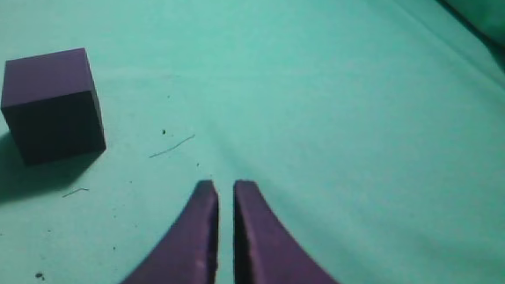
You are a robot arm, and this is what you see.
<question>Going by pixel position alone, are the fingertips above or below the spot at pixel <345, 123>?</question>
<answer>The fingertips appear below the spot at pixel <345, 123> in the photo.</answer>
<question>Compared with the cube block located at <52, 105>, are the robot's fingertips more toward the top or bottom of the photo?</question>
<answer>The robot's fingertips are closer to the bottom edge than the cube block located at <52, 105>.</answer>
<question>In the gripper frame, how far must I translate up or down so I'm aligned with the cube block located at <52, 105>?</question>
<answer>Move the gripper 0.053 m down.</answer>
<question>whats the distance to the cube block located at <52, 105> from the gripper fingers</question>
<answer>Close to 0.193 m.</answer>
